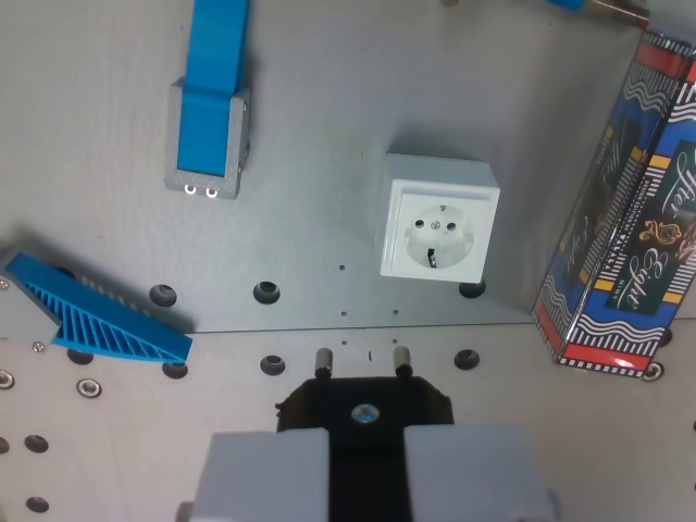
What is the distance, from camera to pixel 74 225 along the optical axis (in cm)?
42.1

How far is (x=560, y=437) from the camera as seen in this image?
513mm

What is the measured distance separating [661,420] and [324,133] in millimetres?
338

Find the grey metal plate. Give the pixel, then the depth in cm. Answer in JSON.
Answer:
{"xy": [326, 163], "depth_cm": 40.5}

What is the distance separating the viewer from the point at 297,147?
40.0 cm

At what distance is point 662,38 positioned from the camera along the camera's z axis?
34.9 centimetres

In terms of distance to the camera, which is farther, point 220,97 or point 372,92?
point 372,92

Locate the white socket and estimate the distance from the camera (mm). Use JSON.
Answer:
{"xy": [438, 218], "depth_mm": 387}

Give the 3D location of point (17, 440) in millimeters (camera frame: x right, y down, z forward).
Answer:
(-254, 132, 501)

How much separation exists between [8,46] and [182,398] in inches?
10.12

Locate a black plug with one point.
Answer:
(364, 413)

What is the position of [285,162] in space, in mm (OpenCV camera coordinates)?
(-42, -63, 404)

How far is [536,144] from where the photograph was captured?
1.320 feet

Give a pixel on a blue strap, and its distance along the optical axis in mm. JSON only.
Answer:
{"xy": [210, 120], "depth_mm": 353}

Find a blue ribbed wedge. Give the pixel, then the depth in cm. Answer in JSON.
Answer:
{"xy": [98, 321], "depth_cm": 42.0}

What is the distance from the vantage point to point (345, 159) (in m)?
0.404

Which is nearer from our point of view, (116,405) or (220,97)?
(220,97)

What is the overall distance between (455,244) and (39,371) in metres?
0.308

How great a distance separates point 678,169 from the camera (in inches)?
13.70

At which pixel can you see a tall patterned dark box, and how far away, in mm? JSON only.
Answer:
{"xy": [631, 218], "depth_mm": 361}

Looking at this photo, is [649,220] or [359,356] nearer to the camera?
[649,220]

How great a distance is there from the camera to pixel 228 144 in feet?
1.174

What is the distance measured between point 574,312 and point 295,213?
0.590 feet
